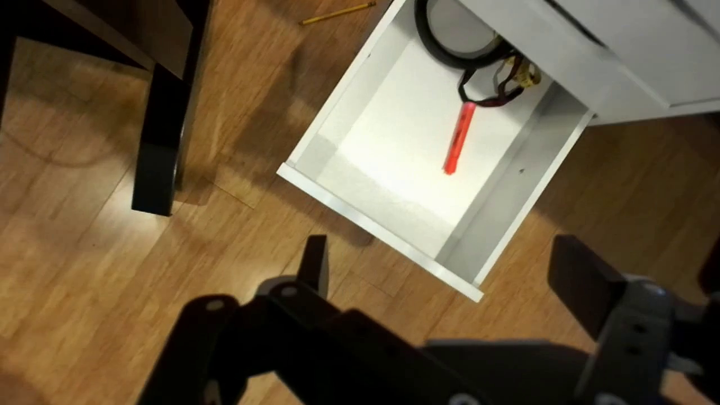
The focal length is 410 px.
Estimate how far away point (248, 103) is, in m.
0.948
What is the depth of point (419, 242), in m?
0.685
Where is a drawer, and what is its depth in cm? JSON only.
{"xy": [366, 161], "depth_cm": 65.9}
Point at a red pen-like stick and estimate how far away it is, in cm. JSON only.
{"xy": [468, 107], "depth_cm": 66.9}
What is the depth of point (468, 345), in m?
0.097
